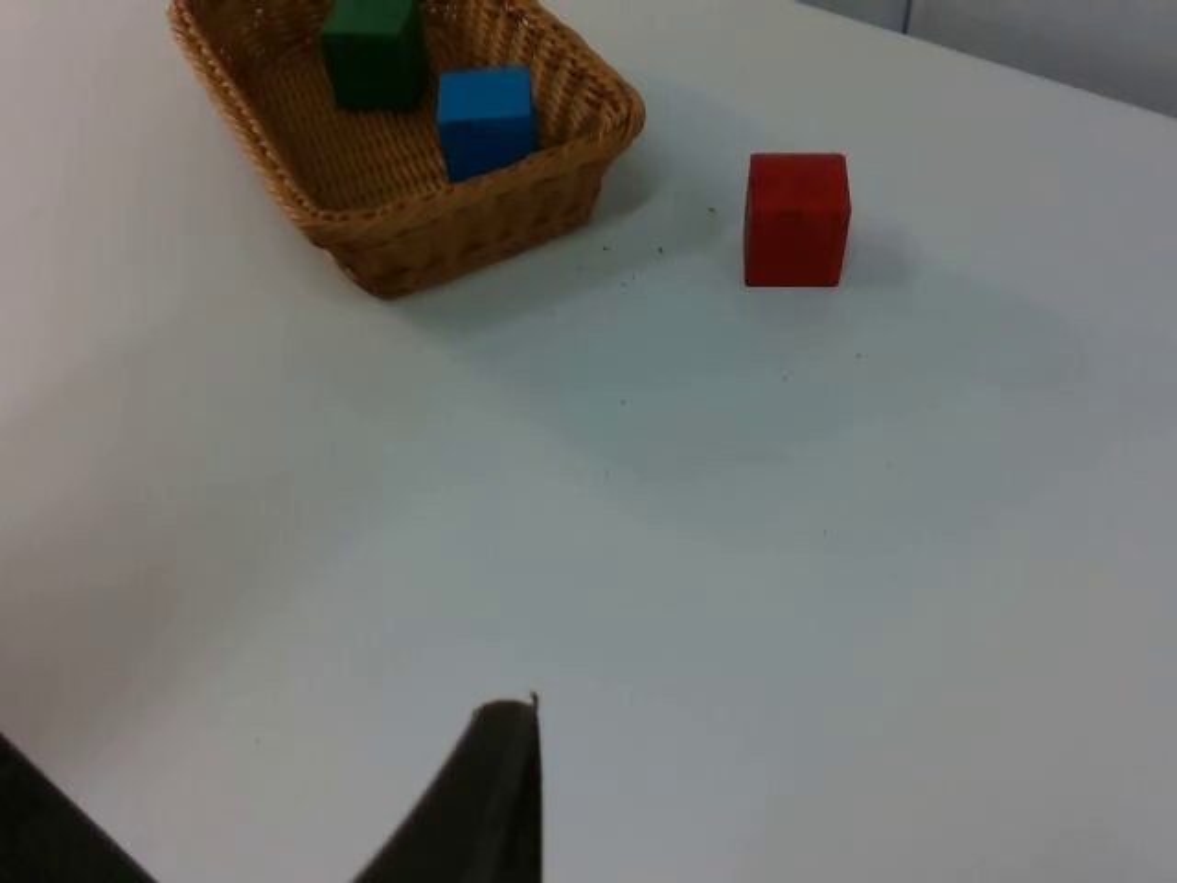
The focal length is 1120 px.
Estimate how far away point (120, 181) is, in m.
0.68
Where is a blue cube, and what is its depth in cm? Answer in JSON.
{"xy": [484, 105], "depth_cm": 59.9}
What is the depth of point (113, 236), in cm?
64.4
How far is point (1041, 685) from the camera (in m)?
0.43
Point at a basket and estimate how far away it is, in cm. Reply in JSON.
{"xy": [361, 183], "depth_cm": 65.2}
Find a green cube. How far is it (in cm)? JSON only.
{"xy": [374, 37], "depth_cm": 65.9}
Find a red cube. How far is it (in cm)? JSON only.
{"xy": [799, 192], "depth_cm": 56.1}
